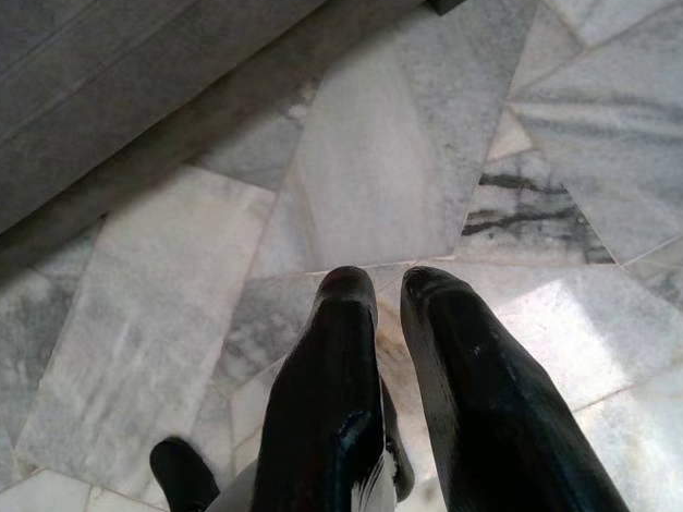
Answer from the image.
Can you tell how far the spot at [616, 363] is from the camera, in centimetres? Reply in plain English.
Roughly 62.4 centimeters.

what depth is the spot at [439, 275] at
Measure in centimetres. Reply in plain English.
It's about 9.1 centimeters away.

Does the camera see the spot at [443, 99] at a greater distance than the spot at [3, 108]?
yes

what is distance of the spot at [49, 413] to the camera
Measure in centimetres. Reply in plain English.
Approximately 75.7 centimeters.

